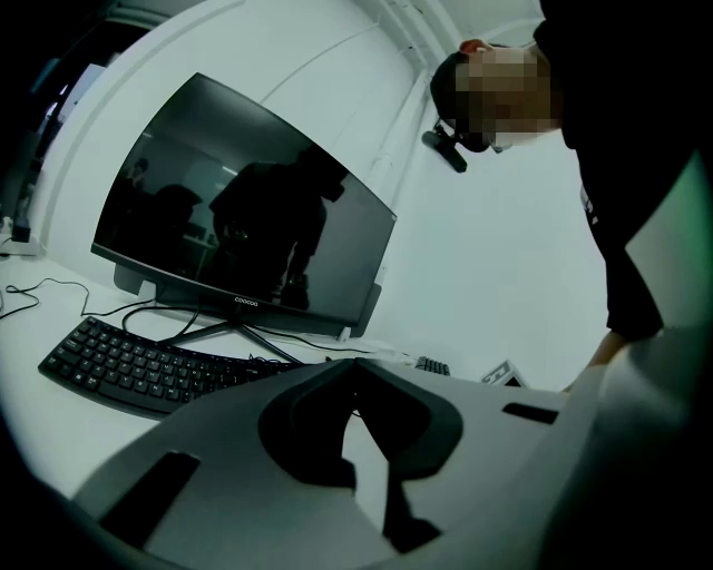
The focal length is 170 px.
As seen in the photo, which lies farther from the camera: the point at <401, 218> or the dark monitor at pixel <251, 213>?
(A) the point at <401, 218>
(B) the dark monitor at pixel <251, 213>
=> (A)
